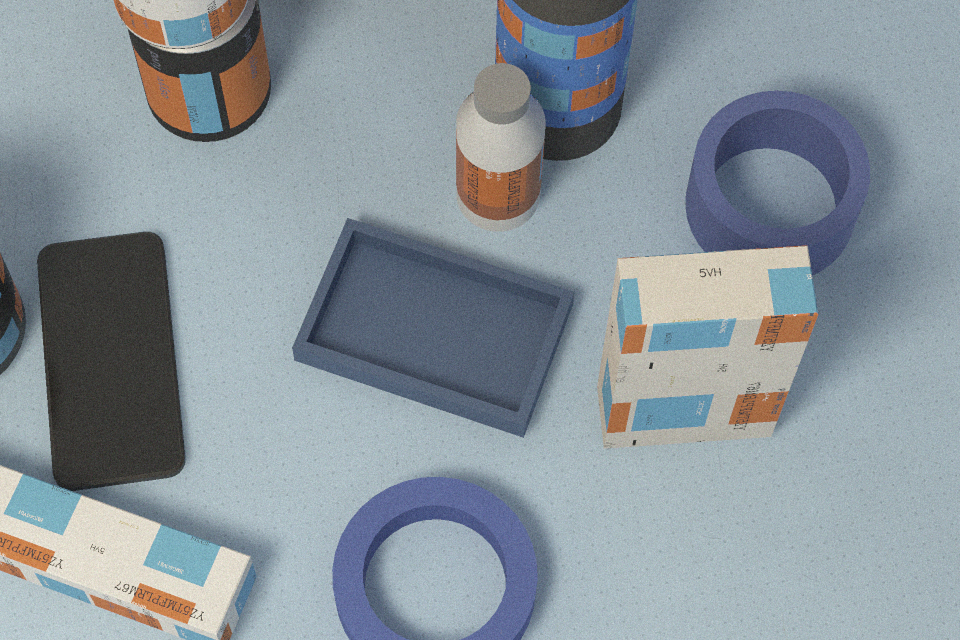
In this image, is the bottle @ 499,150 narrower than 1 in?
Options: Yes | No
No

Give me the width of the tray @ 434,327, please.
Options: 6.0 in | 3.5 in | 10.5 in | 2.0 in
3.5 in

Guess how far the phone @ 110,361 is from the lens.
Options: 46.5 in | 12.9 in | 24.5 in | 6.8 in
46.5 in

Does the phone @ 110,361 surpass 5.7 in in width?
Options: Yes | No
No

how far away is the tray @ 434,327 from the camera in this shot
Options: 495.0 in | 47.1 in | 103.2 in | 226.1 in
47.1 in

